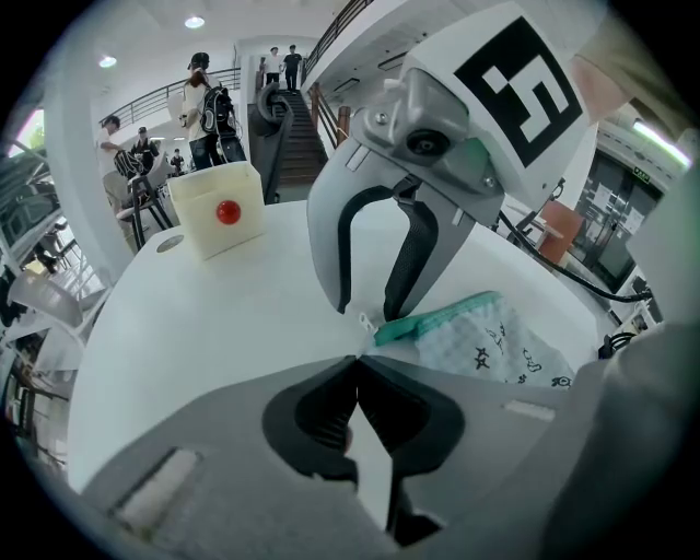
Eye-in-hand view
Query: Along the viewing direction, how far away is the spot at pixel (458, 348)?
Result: I'd estimate 10.3cm.
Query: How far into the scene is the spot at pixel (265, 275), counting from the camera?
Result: Maybe 17.3cm.
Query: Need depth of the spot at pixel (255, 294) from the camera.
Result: The spot at pixel (255, 294) sits about 15.1cm away.
